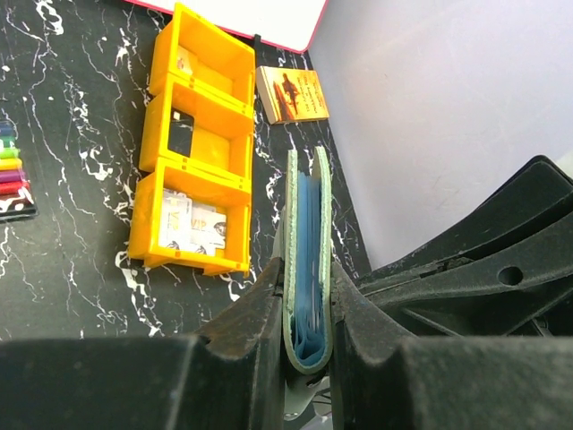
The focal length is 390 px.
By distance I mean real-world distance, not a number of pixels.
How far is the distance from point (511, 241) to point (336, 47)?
2.687 feet

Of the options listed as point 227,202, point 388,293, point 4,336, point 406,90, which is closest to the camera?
point 388,293

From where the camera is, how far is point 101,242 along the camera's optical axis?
481mm

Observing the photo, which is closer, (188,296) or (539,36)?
(188,296)

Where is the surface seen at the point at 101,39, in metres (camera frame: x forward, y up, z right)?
(0.544, 0.238, -0.250)

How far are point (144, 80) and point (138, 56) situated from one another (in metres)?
0.036

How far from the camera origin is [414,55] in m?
0.762

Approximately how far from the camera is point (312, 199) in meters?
0.123

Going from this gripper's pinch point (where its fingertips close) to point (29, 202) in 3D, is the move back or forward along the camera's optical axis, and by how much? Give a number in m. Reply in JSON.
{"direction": "forward", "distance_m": 0.277}

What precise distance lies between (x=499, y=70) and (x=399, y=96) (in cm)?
19.4

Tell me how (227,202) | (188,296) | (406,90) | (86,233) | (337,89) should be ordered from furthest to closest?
(337,89)
(406,90)
(227,202)
(188,296)
(86,233)

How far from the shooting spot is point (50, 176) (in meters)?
0.461

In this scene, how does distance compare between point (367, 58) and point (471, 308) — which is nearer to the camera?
point (471, 308)

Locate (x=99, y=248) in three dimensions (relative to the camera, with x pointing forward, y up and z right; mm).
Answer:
(479, -40, -223)

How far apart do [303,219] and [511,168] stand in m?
0.693

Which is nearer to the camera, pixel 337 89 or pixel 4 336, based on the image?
pixel 4 336

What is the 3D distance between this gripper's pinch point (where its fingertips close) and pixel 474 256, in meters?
0.074

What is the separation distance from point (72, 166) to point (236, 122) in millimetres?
238

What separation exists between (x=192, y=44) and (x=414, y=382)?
2.173 ft

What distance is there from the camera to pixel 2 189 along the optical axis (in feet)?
1.357

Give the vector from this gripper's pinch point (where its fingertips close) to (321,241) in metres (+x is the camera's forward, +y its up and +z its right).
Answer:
(-0.035, 0.011, 0.002)

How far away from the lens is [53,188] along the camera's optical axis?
460 millimetres

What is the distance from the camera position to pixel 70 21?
1.703 ft

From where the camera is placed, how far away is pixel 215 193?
558 millimetres

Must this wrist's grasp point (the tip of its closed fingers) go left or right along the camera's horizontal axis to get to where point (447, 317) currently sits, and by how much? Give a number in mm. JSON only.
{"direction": "right", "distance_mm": 63}

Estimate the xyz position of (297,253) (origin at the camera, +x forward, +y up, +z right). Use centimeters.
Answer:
(11.1, -1.1, 0.3)

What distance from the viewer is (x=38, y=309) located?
1.382 feet
